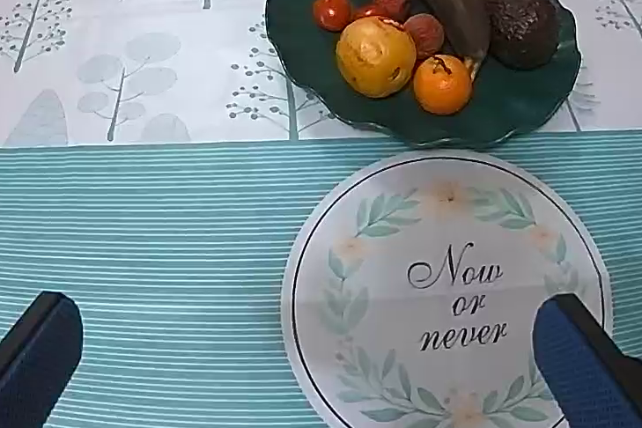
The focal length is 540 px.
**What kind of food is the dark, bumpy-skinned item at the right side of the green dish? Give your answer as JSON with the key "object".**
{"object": "avocado"}

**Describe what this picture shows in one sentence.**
Two gripper fingers reach over a table covered with a teal striped and tree-patterned cloth, where a dark green dish of fruit sits beside a round white piece printed with a floral wreath and the words "Now or never".

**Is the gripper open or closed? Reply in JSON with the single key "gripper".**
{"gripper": "open"}

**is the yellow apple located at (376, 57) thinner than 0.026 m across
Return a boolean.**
false

